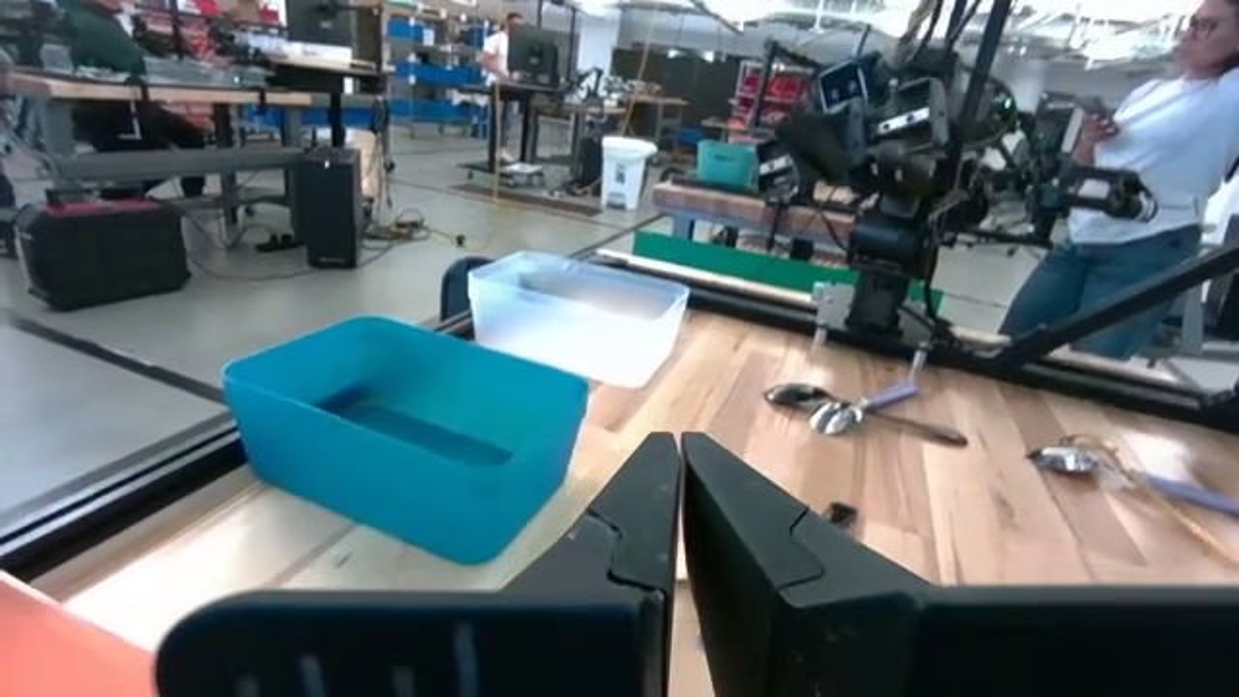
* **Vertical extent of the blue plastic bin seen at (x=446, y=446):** 2.6 inches.
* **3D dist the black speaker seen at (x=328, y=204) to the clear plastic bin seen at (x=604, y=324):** 129.1 inches.
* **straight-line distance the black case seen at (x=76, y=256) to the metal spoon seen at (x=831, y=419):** 120.1 inches.
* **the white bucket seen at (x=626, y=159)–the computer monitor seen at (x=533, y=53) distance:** 39.8 inches.
